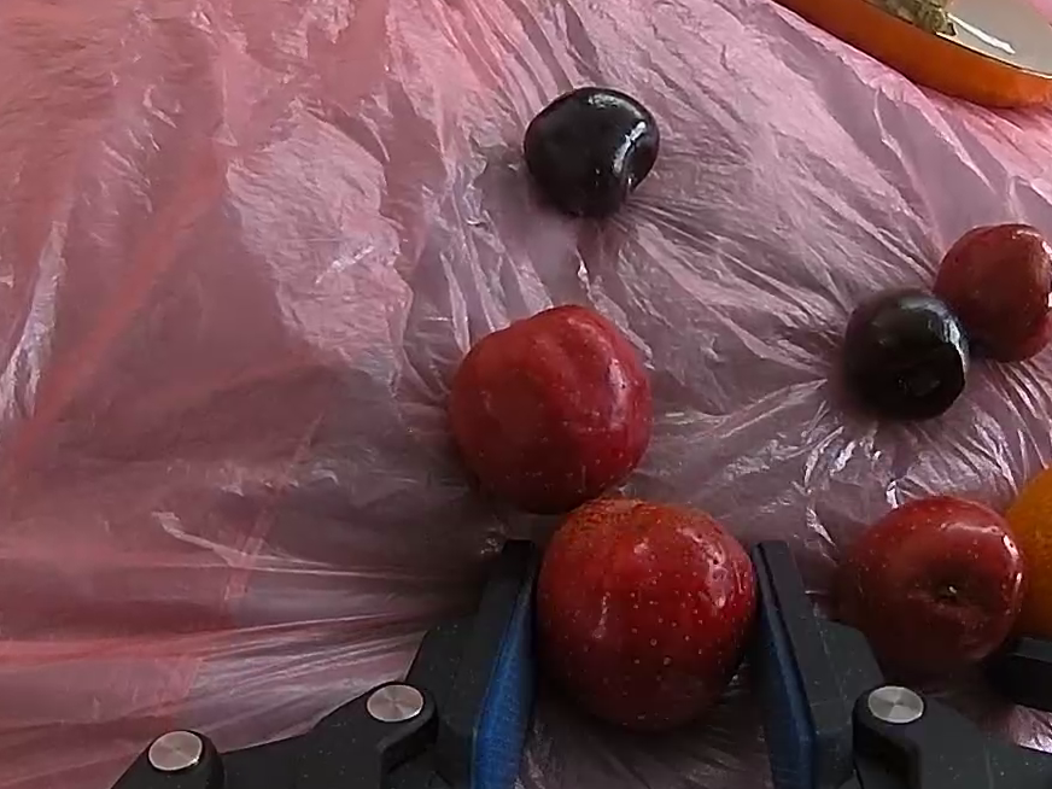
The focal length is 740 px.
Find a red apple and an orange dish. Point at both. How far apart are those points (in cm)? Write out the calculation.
Red apple: pixel (644, 601), depth: about 9.4 cm
Orange dish: pixel (1012, 45), depth: about 29.0 cm
Difference in the image plane: about 25.3 cm
Depth difference = 29.0 - 9.4 = 19.6 cm
Straight-line distance = sqrt(difference in the image plane^2 + depth difference^2) = sqrt(25.3^2 + 19.6^2) = 32.0 cm
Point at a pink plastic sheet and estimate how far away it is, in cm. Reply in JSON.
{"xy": [94, 269], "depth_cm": 10.2}
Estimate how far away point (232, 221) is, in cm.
11.6
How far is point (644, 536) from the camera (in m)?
0.10
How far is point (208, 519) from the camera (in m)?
0.09
